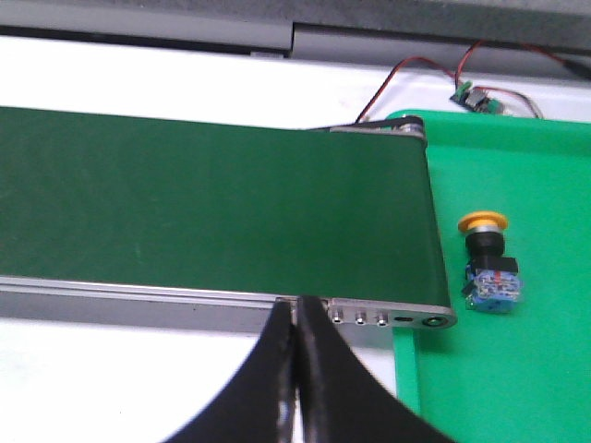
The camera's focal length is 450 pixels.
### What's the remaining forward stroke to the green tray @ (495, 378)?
approx. 159 millimeters

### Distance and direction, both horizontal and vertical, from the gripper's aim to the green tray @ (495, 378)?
right: 140 millimeters, down: 153 millimeters

